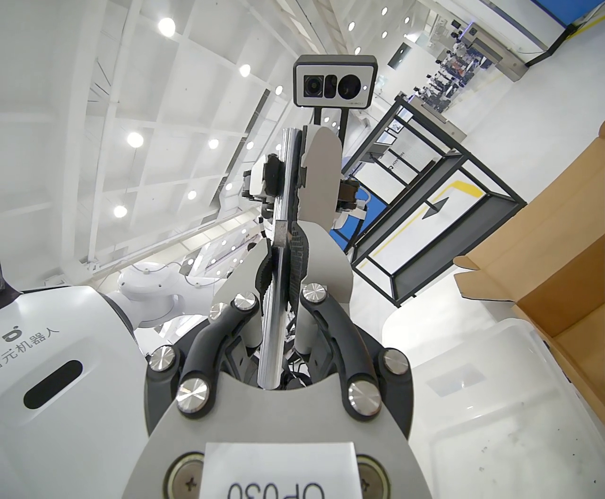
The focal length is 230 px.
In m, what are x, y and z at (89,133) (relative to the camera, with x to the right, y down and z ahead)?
(-2.412, -1.446, 2.824)

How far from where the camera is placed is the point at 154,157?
149.34 inches

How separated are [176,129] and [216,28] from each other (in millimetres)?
1573

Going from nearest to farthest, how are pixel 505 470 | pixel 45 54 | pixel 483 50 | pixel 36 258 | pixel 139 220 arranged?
pixel 505 470
pixel 45 54
pixel 483 50
pixel 36 258
pixel 139 220

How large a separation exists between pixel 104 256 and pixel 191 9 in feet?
13.731

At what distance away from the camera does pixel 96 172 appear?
318.6 cm

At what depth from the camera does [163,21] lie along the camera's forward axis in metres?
2.587

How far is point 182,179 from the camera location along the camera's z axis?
451.9 centimetres

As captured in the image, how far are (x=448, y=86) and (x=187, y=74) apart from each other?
4.422 m

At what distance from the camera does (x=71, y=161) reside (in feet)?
8.799

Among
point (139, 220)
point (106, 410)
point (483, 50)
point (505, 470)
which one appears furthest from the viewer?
point (139, 220)

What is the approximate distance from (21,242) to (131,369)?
4.051m

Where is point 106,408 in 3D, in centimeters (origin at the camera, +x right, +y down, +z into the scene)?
(-22.5, 20.7, 29.1)

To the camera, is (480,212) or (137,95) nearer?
(480,212)

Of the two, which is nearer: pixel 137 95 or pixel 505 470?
pixel 505 470

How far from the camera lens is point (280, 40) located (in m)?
3.895

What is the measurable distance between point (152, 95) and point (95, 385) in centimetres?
393.2

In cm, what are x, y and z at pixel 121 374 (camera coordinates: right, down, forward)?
(-22.4, 17.7, 32.2)

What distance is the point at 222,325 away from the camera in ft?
0.261

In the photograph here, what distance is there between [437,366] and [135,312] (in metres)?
0.503

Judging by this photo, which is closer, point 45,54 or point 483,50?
point 45,54

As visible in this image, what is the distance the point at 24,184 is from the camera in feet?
8.559

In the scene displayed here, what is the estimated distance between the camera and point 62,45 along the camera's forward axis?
203.7cm
